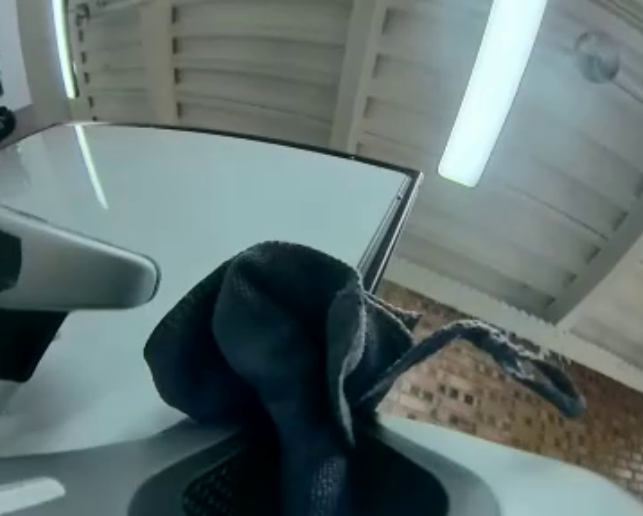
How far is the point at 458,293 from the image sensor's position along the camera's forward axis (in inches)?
55.25

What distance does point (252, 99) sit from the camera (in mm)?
1189

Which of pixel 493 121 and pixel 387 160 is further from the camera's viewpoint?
pixel 387 160

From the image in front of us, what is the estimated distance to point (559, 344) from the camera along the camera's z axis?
130.0 cm

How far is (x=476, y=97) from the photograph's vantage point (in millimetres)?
591

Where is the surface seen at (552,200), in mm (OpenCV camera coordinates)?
(991, -266, 958)

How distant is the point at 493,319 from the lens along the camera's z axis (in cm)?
140.8

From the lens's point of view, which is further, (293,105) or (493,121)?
(293,105)

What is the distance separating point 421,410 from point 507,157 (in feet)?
3.537

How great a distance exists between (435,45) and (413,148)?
405mm

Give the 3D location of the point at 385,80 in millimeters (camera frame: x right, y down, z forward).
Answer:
(244, -693, 948)

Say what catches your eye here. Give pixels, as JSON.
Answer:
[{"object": "dark cloth", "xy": [277, 351]}]

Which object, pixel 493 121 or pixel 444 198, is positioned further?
pixel 444 198

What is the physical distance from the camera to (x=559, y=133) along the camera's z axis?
0.807 m

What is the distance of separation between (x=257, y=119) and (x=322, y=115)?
33.2 cm

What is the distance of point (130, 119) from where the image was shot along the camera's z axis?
1471 millimetres

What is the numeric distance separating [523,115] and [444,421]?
123.2 cm

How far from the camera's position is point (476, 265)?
1275 mm
